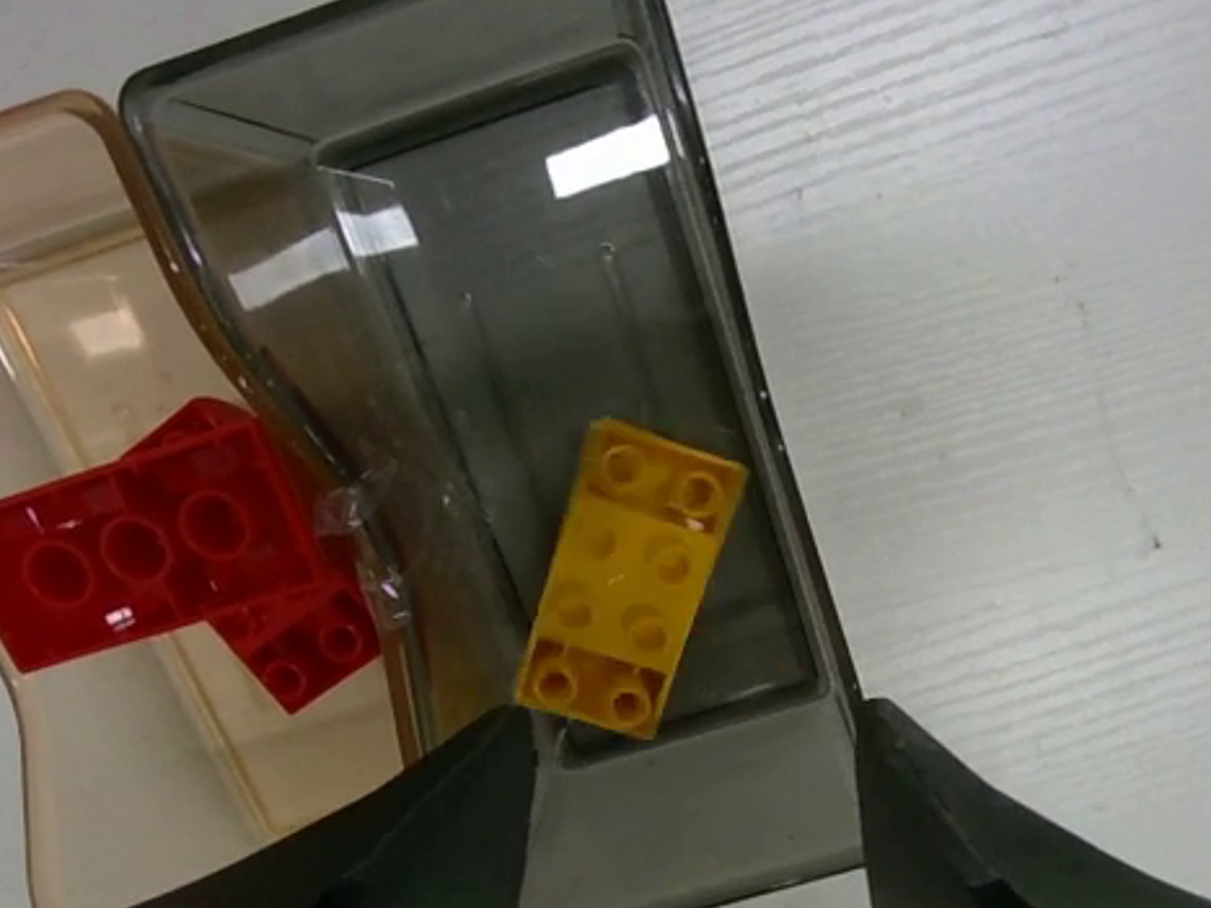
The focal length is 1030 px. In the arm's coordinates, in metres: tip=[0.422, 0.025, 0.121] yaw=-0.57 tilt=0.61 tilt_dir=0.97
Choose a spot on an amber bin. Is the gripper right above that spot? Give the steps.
Amber bin: pixel (53, 197)
Spot straight below the gripper: (699, 609)
Offset right in the picture ~ -0.117 m
Offset up in the picture ~ 0.081 m
Picture right, in the arm's axes = (cos(yaw), sin(yaw)) = (cos(-0.57), sin(-0.57)) = (0.842, -0.540)
Picture up, in the arm's axes = (-sin(yaw), cos(yaw)) = (0.540, 0.842)
Move = offset right * picture right + offset up * picture up = -0.117 * (0.842, -0.540) + 0.081 * (0.540, 0.842) = (-0.055, 0.131) m
Target = tip + move = (0.422, 0.025) + (-0.055, 0.131) = (0.367, 0.156) m
Length of the move = sqrt((-0.055)**2 + 0.131**2) = 0.142 m
Lined up (within 0.02 m)? 0.142 >= 0.02, so no
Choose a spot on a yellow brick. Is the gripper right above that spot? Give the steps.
Yellow brick: pixel (635, 578)
Spot straight below the gripper: (699, 609)
Offset right in the picture ~ -0.014 m
Offset up in the picture ~ 0.007 m
Picture right, in the arm's axes = (cos(yaw), sin(yaw)) = (cos(-0.57), sin(-0.57)) = (0.842, -0.540)
Picture up, in the arm's axes = (-sin(yaw), cos(yaw)) = (0.540, 0.842)
Move = offset right * picture right + offset up * picture up = -0.014 * (0.842, -0.540) + 0.007 * (0.540, 0.842) = (-0.008, 0.013) m
Target = tip + move = (0.422, 0.025) + (-0.008, 0.013) = (0.414, 0.038) m
Length of the move = sqrt((-0.008)**2 + 0.013**2) = 0.015 m
Lined up (within 0.02 m)? 0.015 < 0.02, so yes
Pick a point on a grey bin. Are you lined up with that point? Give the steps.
Grey bin: pixel (699, 831)
Spot straight below the gripper: (699, 609)
Offset right in the picture ~ -0.001 m
Offset up in the picture ~ -0.045 m
Picture right, in the arm's axes = (cos(yaw), sin(yaw)) = (cos(-0.57), sin(-0.57)) = (0.842, -0.540)
Picture up, in the arm's axes = (-sin(yaw), cos(yaw)) = (0.540, 0.842)
Move = offset right * picture right + offset up * picture up = -0.001 * (0.842, -0.540) + (-0.045) * (0.540, 0.842) = (-0.025, -0.037) m
Target = tip + move = (0.422, 0.025) + (-0.025, -0.037) = (0.397, -0.012) m
Length of the move = sqrt((-0.025)**2 + (-0.037)**2) = 0.045 m
Lined up (within 0.02 m)? 0.045 >= 0.02, so no
